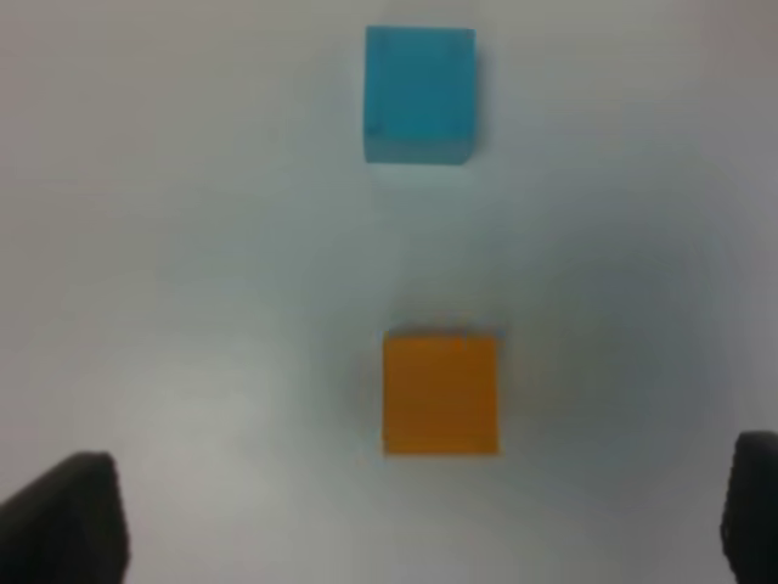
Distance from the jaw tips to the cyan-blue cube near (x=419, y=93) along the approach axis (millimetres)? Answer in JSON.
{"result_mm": 163}
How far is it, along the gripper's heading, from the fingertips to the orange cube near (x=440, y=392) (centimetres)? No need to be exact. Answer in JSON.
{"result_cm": 12}
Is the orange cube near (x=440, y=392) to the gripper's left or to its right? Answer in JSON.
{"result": "right"}
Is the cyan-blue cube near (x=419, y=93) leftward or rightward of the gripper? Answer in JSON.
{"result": "right"}
